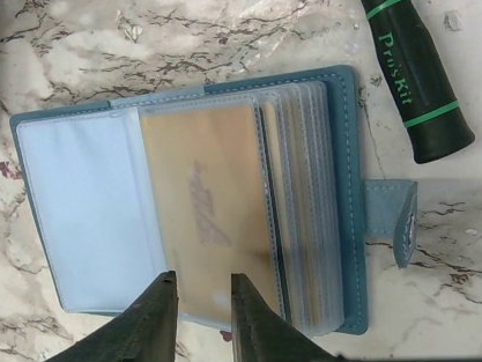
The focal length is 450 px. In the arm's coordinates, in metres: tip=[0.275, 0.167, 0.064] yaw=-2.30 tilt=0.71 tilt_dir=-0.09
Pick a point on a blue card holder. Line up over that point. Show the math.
Blue card holder: pixel (377, 209)
Where the gripper would land: (237, 256)
Offset right in the image ≈ 0.046 m
Offset up in the image ≈ 0.017 m
Image right, in the arm's axes = (cos(yaw), sin(yaw)) = (cos(-2.30), sin(-2.30)) = (-0.666, -0.746)
Image up, in the arm's axes = (-sin(yaw), cos(yaw)) = (0.746, -0.666)
Move = offset right × image right + offset up × image up = 0.046 × (-0.666, -0.746) + 0.017 × (0.746, -0.666) = (-0.018, -0.046) m
Target = tip + move = (0.275, 0.167) + (-0.018, -0.046) = (0.257, 0.121) m
Length of the move = √((-0.018)² + (-0.046)²) = 0.049 m
Lined up before moving (within 0.02 m)? 0.049 ≥ 0.02, so no
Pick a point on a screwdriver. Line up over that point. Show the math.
Screwdriver: pixel (427, 102)
Where the gripper would land: (237, 256)
Offset right in the image ≈ 0.060 m
Offset up in the image ≈ 0.056 m
Image right, in the arm's axes = (cos(yaw), sin(yaw)) = (cos(-2.30), sin(-2.30)) = (-0.666, -0.746)
Image up, in the arm's axes = (-sin(yaw), cos(yaw)) = (0.746, -0.666)
Move = offset right × image right + offset up × image up = 0.060 × (-0.666, -0.746) + 0.056 × (0.746, -0.666) = (0.002, -0.082) m
Target = tip + move = (0.275, 0.167) + (0.002, -0.082) = (0.277, 0.085) m
Length of the move = √(0.002² + (-0.082)²) = 0.082 m
Lined up before moving (within 0.02 m)? 0.082 ≥ 0.02, so no
